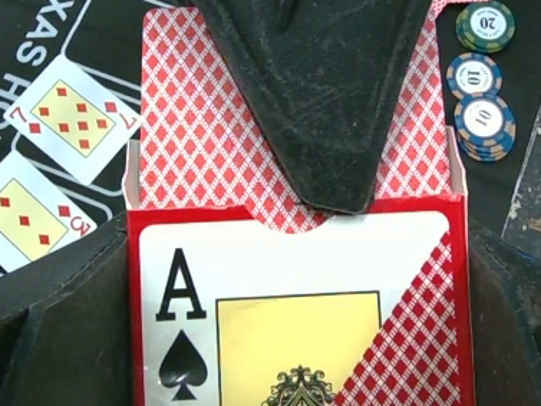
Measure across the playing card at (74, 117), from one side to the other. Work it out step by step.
Real size ≈ 6.2 cm
Edges: (45, 151), (101, 86)
Size in the image = √((101 - 45)² + (151 - 86)²) = 86 px
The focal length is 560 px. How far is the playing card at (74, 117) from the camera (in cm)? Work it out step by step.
Distance = focal length × real size / size in the image = 560 × 6.2 / 86 = 40.4 cm
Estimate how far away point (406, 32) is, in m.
0.097
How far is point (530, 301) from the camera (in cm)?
8.1
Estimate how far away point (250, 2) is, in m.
0.094
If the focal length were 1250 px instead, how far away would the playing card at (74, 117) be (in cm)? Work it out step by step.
Distance = focal length × real size / size in the image = 1250 × 6.2 / 86 = 90.1 cm
